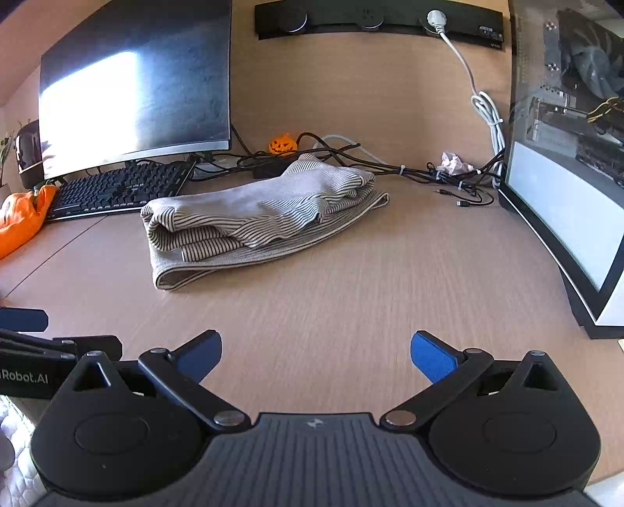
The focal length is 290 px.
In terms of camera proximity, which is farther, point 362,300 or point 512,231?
point 512,231

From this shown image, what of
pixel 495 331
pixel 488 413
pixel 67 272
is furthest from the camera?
pixel 67 272

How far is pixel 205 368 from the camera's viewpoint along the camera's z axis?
112mm

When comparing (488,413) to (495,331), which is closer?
(488,413)

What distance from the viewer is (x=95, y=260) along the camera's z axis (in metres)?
0.324

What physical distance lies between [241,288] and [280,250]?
6.5 cm

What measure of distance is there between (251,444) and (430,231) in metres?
0.356

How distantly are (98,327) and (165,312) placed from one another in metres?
0.077

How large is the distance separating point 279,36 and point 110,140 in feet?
1.374

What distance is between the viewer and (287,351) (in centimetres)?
20.7

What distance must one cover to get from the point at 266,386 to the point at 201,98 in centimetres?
43.7

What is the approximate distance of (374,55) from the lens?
0.443 m

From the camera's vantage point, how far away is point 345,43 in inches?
17.34

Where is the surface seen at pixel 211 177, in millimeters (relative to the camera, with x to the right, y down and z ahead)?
(-217, -182, 561)

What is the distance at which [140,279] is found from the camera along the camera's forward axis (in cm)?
28.6

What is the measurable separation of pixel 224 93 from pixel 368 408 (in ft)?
1.474

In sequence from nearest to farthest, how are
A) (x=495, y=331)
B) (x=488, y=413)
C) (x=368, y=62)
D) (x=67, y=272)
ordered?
1. (x=488, y=413)
2. (x=495, y=331)
3. (x=67, y=272)
4. (x=368, y=62)

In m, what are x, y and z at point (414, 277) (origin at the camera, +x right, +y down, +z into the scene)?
(0.097, 0.012, 0.277)

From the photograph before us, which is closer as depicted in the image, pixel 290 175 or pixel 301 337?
pixel 301 337

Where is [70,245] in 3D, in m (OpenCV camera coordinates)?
(-0.427, -0.033, 0.372)

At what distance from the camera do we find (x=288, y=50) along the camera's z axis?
471mm

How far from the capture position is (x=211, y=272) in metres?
0.291

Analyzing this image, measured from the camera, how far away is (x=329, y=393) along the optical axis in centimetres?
17.6
